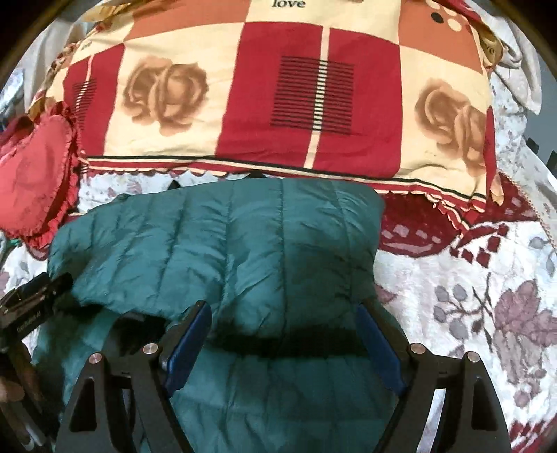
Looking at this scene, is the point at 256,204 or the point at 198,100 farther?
the point at 198,100

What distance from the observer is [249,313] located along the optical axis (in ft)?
0.49

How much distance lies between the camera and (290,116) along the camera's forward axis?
0.27 m

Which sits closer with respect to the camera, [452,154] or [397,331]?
[397,331]

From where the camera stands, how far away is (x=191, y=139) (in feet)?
0.94

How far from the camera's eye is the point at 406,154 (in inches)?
10.55

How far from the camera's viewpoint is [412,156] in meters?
0.27

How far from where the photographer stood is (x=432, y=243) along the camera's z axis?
0.25 m

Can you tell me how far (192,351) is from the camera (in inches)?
3.25

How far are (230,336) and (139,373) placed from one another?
9.5 cm

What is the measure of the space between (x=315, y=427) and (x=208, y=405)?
0.07 m

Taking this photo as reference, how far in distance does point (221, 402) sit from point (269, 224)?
0.466 feet

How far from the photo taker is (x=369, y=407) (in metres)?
0.10

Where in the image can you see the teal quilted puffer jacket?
(222, 244)

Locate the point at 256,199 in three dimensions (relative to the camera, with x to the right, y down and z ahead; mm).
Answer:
(-22, -43, 195)

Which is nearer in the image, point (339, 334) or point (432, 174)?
point (339, 334)

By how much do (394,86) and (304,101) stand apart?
154mm

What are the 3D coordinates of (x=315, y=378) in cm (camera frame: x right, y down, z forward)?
(2.3, 8.7, 11.9)
